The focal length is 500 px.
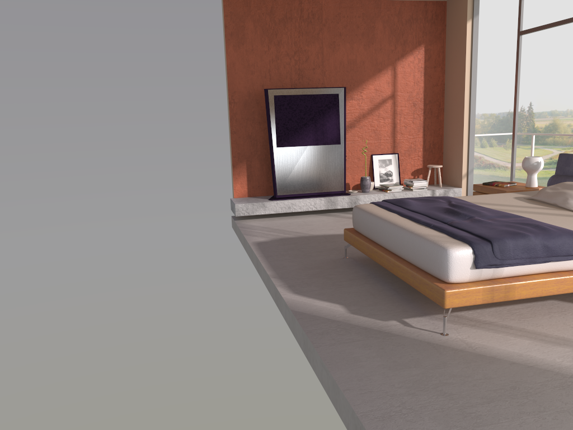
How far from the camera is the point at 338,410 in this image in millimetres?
2711

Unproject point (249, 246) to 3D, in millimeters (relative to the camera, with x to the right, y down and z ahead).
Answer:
(-436, 371, 5820)

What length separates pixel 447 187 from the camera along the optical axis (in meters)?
7.81

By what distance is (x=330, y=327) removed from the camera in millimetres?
3416

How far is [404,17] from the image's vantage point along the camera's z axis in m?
7.64

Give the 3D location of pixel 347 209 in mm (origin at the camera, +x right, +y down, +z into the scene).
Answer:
(958, -83, 7761)

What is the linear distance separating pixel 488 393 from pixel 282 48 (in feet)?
19.5

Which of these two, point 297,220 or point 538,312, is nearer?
point 538,312

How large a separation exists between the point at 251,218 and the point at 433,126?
11.0ft

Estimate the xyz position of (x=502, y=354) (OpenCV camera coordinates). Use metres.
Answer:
(1.29, 0.83, 2.96)

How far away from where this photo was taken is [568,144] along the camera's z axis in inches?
851

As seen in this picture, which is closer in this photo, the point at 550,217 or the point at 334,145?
the point at 550,217

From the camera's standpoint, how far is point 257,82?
733 centimetres

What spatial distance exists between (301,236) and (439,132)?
136 inches

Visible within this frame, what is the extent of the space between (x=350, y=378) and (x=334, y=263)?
7.22 ft

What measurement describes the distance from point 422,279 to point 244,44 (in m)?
5.00

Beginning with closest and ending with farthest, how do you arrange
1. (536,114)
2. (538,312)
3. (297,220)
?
1. (538,312)
2. (297,220)
3. (536,114)

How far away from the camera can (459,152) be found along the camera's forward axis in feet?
25.4

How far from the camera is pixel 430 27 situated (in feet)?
25.5

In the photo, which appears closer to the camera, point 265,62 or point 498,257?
point 498,257

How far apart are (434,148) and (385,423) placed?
6465 millimetres

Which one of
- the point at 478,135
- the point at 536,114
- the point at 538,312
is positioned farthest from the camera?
the point at 536,114

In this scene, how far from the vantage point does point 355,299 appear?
3.92 metres
